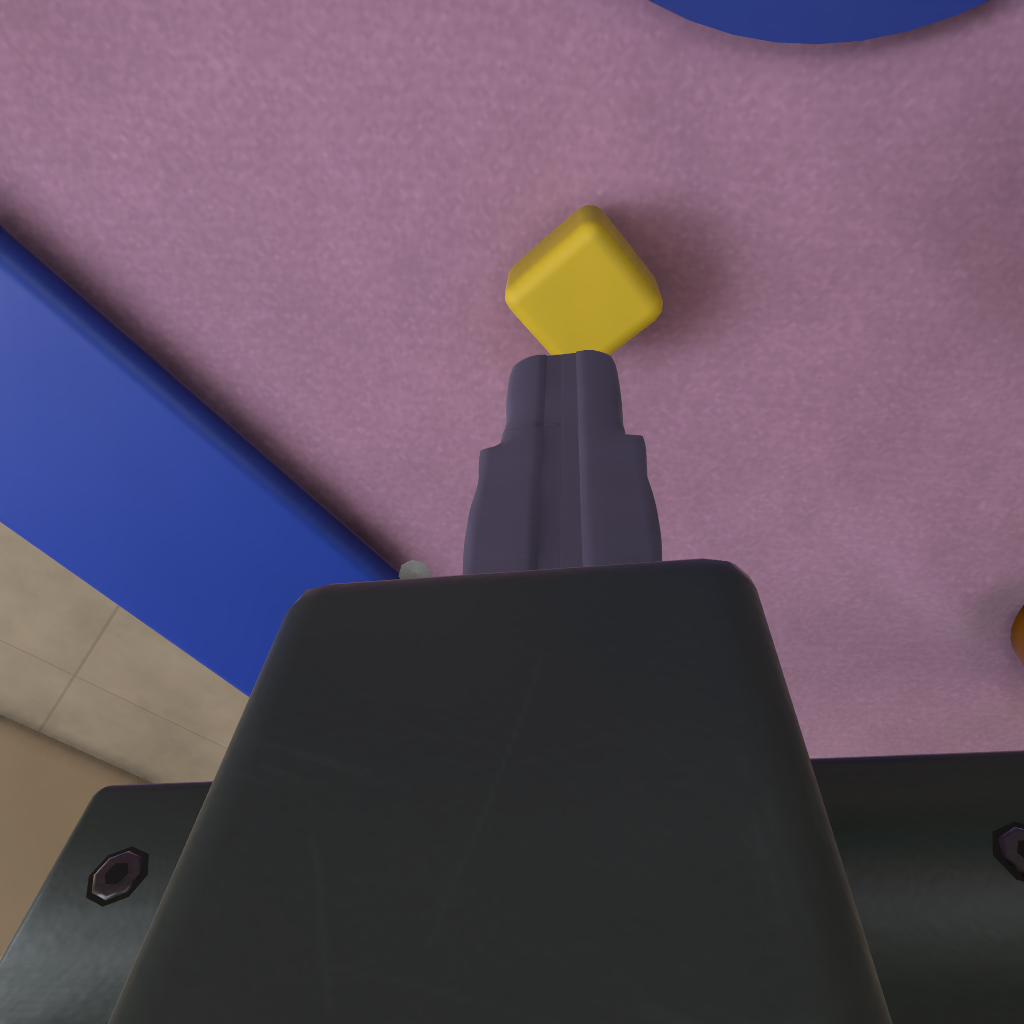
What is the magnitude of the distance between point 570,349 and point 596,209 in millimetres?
38

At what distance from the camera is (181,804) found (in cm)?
6.6

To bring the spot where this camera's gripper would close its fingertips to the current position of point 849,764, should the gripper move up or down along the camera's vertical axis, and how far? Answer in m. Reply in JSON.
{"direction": "down", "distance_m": 0.046}

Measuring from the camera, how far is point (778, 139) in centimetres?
21.0

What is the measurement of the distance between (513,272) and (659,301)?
0.138 ft

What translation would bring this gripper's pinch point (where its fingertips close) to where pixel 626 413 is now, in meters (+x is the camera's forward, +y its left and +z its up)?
(0.092, -0.027, 0.007)

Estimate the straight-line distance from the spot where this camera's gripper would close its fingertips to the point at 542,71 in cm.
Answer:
9.7

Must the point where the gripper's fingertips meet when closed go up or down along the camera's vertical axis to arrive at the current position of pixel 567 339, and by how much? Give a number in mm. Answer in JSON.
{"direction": "up", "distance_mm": 22}

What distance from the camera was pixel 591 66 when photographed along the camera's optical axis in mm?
203

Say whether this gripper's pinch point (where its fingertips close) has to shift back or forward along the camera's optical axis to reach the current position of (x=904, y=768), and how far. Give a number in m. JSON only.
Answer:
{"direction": "back", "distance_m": 0.106}

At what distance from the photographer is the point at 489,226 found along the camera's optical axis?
22.7cm

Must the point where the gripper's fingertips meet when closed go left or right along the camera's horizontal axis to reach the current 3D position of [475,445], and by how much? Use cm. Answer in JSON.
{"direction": "left", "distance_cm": 2.4}

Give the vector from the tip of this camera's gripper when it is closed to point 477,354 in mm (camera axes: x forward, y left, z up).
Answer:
(83, 22, 24)

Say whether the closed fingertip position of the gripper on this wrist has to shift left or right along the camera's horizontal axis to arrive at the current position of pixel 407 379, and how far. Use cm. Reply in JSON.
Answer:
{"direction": "left", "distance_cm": 4.6}

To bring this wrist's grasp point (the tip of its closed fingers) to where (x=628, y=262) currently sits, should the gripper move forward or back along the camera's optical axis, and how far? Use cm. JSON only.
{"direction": "forward", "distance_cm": 4.1}

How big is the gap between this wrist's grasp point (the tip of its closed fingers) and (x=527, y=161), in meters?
0.087

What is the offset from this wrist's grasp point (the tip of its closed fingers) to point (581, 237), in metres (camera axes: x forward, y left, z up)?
(0.036, -0.007, 0.045)

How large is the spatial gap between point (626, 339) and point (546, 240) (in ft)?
0.118

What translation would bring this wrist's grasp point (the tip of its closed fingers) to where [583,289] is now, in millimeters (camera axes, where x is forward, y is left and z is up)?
(43, -8, 34)

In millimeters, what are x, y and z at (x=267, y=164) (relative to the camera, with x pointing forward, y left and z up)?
(221, 69, 98)
